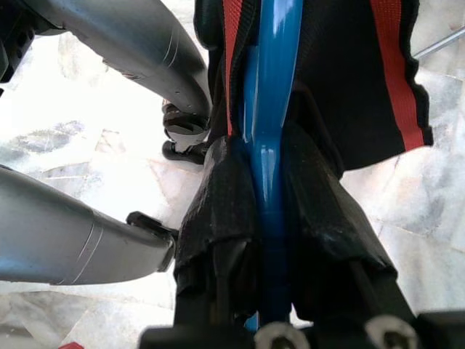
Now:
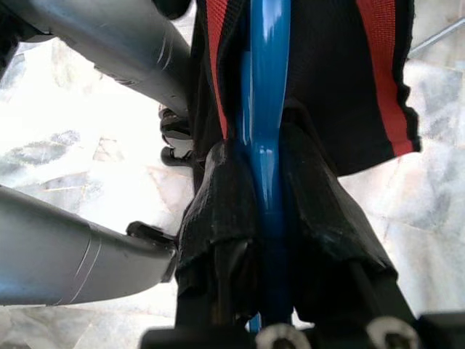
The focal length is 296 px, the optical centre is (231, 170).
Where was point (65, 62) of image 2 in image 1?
[71, 53]
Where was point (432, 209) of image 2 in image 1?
[426, 214]
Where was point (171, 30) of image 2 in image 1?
[177, 27]
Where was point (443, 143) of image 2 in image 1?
[440, 150]
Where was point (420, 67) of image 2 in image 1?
[422, 73]
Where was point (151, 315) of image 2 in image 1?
[146, 304]
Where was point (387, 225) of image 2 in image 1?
[381, 227]
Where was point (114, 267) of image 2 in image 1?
[114, 252]
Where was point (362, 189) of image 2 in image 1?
[358, 191]
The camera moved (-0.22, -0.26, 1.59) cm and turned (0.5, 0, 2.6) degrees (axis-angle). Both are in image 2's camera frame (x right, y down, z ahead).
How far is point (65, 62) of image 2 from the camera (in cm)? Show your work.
Same point in image 1: (71, 53)
Lens distortion: small
With the camera's turn undone = (71, 53) rotated by (-0.5, 0, -2.6) degrees = (66, 63)
Disparity in x = 66 - 65 = 1 px, too small to triangulate
Depth by eye: about 96.0 cm
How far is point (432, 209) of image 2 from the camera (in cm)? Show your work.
Same point in image 1: (426, 214)
Lens distortion: small
With the camera's turn undone = (426, 214) rotated by (-0.5, 0, -2.6) degrees = (428, 208)
Disparity in x = 428 - 432 = -4 px, too small to triangulate
Depth by eye: about 79.0 cm
